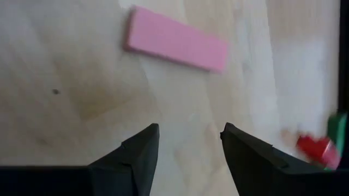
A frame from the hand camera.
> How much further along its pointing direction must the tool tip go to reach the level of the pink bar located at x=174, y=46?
approximately 3.4 centimeters
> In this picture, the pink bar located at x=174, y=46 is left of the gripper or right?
left
